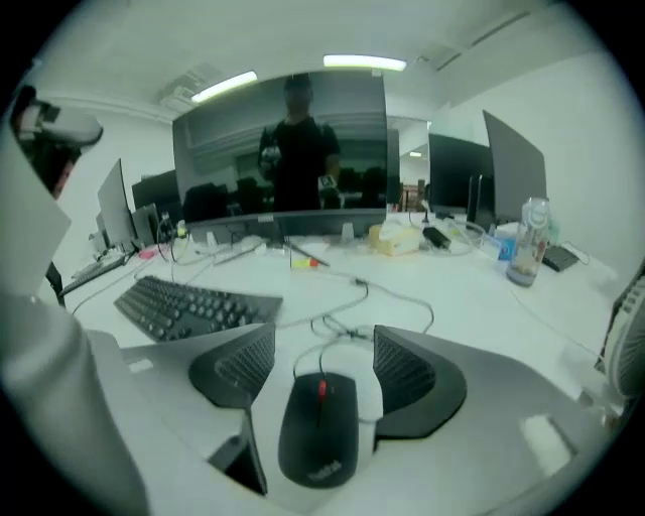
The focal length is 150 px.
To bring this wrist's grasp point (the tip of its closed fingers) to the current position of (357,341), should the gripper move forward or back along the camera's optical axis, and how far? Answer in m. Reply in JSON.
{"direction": "forward", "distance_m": 0.073}

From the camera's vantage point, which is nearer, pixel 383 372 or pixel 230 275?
pixel 383 372

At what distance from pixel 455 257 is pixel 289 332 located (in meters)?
0.452

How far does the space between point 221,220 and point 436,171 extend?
93.0 cm

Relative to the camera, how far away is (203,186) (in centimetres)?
34.5

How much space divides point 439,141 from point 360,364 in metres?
0.951

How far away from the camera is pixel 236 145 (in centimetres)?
30.2

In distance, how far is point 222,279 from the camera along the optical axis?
32.1 cm

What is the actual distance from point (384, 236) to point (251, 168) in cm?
37.7

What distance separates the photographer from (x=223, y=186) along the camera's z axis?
1.134ft

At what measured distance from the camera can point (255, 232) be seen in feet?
1.618

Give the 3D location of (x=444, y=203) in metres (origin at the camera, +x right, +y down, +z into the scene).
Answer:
(0.618, -0.257, 0.635)

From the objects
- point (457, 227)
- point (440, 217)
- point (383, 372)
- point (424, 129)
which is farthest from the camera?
point (424, 129)

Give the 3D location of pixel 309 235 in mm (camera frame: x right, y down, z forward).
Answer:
(-49, -62, 521)

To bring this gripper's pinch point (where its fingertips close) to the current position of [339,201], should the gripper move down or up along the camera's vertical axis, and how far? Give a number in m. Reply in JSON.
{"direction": "up", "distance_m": 0.179}

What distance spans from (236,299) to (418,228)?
645mm

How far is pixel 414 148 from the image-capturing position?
2.329 metres

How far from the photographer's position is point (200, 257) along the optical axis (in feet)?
1.477

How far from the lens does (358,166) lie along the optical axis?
32.1 cm

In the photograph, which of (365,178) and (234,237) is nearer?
(365,178)

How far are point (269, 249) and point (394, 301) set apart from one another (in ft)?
1.151

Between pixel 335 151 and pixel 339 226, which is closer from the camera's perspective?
pixel 335 151

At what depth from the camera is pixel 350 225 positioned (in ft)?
1.637

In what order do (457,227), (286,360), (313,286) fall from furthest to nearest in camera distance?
1. (457,227)
2. (313,286)
3. (286,360)

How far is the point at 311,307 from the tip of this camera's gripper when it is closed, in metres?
0.139

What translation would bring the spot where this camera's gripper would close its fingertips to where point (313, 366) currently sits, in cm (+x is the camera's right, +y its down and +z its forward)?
(-0.5, 7.9, 4.6)

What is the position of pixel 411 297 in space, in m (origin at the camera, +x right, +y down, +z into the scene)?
(0.154, 0.079, 0.241)
